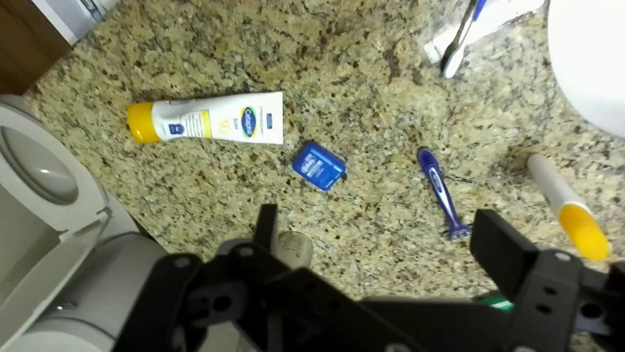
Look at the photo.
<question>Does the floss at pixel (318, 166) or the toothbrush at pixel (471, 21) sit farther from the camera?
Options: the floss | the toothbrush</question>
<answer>the floss</answer>
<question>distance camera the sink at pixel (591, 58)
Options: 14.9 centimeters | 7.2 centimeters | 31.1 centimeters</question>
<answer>31.1 centimeters</answer>
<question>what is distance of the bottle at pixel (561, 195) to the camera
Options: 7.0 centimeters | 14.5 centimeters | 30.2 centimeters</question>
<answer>30.2 centimeters</answer>
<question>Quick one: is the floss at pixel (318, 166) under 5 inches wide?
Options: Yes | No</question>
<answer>Yes</answer>
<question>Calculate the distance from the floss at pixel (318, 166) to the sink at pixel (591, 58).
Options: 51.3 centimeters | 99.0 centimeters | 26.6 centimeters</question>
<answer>26.6 centimeters</answer>
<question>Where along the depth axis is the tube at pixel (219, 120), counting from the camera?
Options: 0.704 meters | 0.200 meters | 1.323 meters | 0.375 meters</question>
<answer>0.375 meters</answer>
